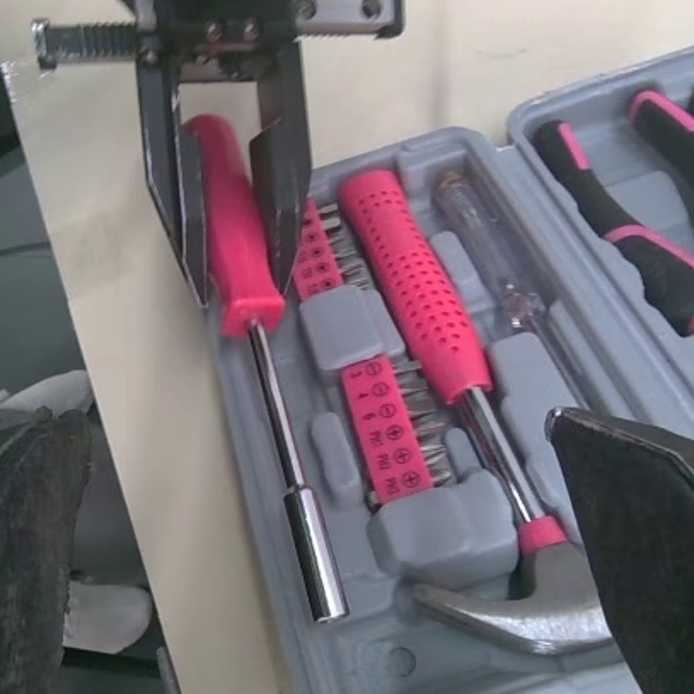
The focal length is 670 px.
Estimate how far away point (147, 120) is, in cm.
19.2
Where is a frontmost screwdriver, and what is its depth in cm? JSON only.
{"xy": [254, 306], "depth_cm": 20.8}
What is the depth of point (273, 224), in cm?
20.9
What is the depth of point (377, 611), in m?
0.184
